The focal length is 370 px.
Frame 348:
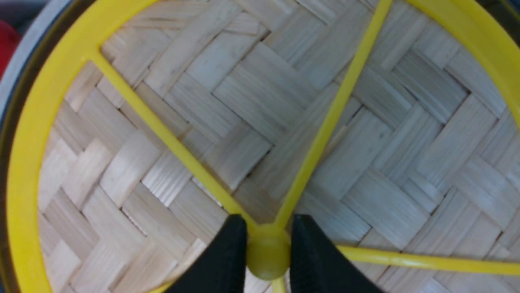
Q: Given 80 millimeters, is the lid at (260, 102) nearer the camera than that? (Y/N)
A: N
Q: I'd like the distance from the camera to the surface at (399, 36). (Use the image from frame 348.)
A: ~116 millimeters
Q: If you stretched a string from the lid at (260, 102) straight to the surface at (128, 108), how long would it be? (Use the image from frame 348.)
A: ~46 millimeters
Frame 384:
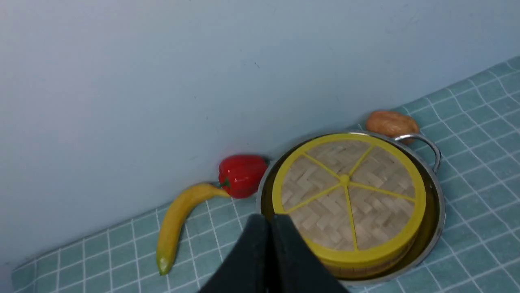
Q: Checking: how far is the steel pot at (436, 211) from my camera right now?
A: ~526 millimeters
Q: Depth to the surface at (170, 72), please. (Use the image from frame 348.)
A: ~122 millimeters
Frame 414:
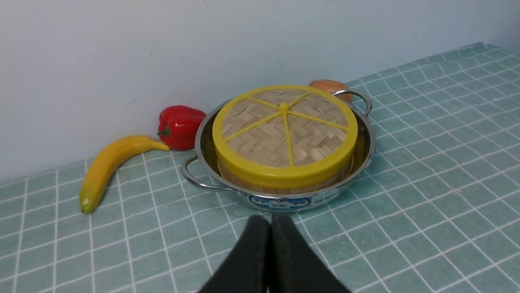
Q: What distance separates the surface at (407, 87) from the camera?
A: ~792 millimeters
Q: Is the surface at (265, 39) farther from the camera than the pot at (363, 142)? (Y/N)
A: Y
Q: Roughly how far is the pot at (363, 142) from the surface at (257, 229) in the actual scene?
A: ~488 millimeters
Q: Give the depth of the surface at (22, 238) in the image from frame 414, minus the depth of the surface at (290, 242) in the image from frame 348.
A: 415 millimeters
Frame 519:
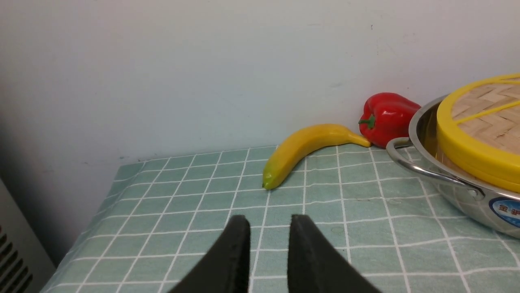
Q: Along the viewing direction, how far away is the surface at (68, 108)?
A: ~576 millimeters
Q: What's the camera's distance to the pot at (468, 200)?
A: ~343 millimeters
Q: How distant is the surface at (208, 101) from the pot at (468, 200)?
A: ~374 millimeters
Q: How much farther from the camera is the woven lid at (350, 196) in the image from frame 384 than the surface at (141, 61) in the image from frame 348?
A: 399 millimeters
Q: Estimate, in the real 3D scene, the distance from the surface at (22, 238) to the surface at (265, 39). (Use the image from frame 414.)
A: ~494 millimeters
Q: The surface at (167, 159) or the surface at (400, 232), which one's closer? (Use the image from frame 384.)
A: The surface at (400, 232)
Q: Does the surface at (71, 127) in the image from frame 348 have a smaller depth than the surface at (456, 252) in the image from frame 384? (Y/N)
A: Y
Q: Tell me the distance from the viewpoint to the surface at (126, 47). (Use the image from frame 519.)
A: ~526 millimeters
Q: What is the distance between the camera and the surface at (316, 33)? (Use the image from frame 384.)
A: ~519 millimeters
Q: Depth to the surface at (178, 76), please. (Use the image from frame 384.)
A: ~484 millimeters
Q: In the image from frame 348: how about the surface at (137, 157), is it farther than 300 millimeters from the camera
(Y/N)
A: N
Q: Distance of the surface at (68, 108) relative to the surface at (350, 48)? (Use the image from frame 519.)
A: ~438 millimeters
